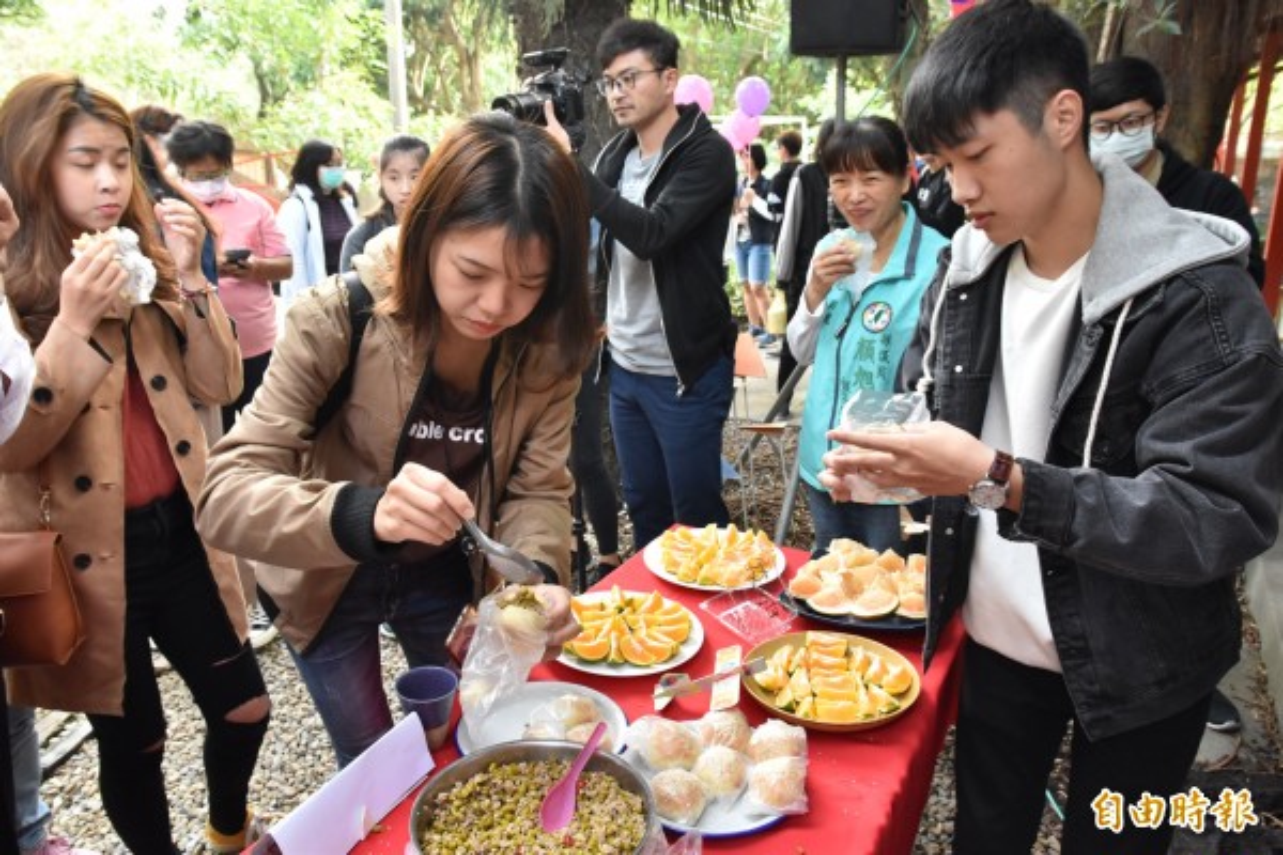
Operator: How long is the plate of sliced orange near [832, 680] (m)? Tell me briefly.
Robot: Roughly 0.26 m.
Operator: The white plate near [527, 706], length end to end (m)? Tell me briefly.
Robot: Around 0.22 m, longest side.
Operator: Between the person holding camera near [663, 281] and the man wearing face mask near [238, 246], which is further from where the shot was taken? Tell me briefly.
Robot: I'd go with the man wearing face mask.
